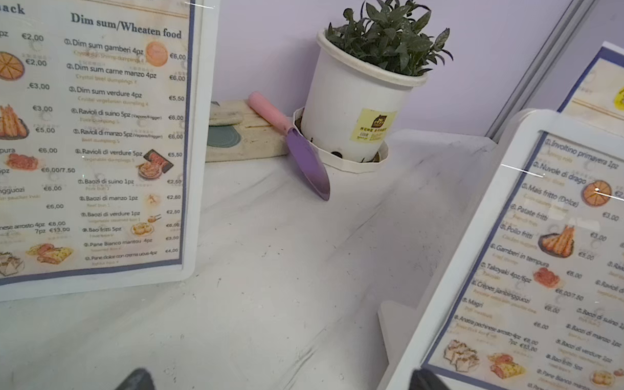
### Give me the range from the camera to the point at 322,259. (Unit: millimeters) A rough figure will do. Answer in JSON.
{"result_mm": 365}

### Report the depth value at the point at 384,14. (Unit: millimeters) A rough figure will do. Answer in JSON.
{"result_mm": 444}

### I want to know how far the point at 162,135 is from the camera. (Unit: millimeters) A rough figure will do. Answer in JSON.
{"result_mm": 227}

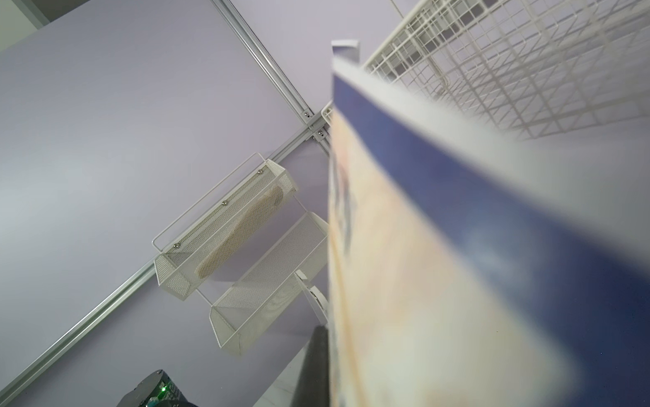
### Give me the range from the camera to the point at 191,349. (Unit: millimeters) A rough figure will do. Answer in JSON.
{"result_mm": 713}

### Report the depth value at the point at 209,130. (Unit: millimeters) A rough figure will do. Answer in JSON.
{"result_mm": 709}

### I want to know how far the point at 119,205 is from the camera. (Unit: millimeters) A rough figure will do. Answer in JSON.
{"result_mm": 657}

